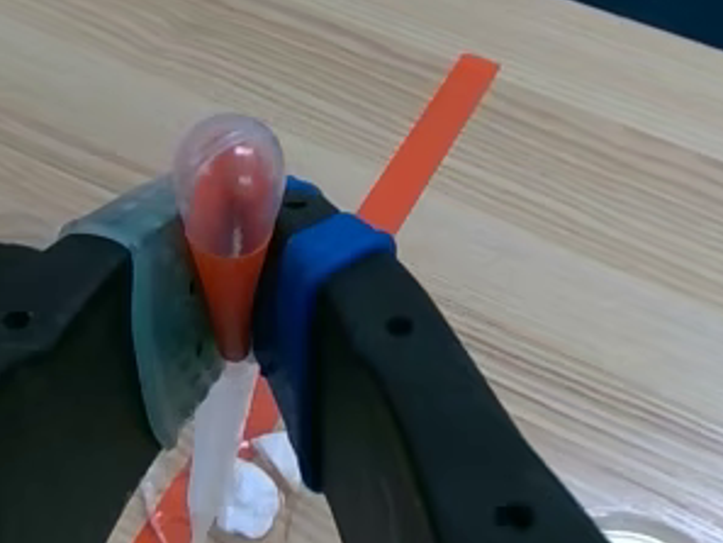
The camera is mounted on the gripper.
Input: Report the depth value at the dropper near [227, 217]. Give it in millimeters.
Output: About 101 mm.
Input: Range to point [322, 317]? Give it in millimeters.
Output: About 98 mm.
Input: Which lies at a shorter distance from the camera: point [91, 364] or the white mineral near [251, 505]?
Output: Point [91, 364].
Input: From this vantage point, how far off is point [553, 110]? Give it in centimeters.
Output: About 44.1 cm.
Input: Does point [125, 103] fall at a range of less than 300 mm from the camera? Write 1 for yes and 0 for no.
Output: 0
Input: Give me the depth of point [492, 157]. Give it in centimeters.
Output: About 42.4 cm.
